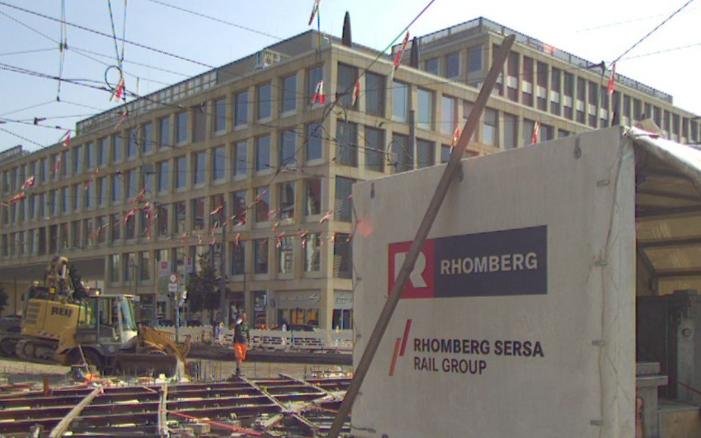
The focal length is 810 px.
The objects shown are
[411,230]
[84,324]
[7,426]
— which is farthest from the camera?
[84,324]

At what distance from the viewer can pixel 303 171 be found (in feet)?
186

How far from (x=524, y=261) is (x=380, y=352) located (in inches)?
50.7

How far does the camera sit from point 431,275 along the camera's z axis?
5.06m

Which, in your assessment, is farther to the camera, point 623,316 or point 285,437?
point 285,437

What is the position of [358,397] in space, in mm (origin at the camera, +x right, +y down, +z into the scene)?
(50, 1161, 5446)

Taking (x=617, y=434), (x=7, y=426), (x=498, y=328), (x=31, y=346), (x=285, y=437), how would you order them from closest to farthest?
(x=617, y=434), (x=498, y=328), (x=285, y=437), (x=7, y=426), (x=31, y=346)

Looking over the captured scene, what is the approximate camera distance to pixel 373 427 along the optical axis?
17.5 feet

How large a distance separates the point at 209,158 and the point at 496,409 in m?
62.4

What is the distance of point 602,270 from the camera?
4.10 m

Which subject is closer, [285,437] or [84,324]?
[285,437]

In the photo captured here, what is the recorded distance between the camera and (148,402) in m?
14.6

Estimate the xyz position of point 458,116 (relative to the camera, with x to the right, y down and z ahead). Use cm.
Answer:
(63, -58, 508)

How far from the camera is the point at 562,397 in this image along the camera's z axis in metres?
4.24

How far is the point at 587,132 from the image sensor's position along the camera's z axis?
427cm

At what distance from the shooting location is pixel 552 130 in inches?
176

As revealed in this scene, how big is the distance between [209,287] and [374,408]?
1958 inches

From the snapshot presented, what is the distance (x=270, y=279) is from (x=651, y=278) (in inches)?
2015

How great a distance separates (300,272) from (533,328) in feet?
173

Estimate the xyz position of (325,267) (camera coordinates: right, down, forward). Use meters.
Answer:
(-1.77, 3.16, 54.87)

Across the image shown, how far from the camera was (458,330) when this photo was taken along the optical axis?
4.88 m

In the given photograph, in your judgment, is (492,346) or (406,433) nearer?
(492,346)

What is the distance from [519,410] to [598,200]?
3.71ft
